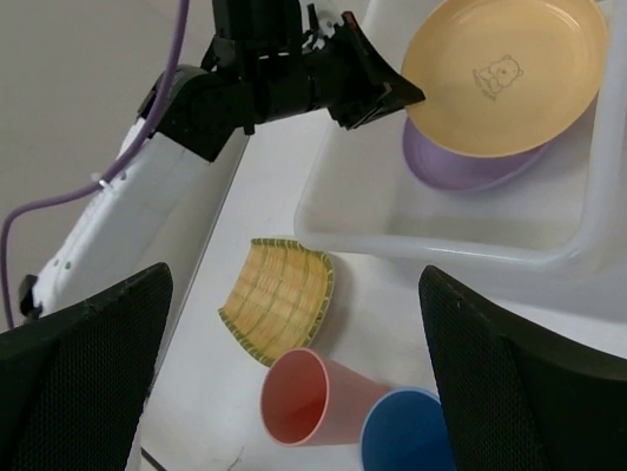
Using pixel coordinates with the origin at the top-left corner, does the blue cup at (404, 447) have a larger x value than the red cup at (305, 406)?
yes
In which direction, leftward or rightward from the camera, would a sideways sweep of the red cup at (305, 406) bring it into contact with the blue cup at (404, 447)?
rightward
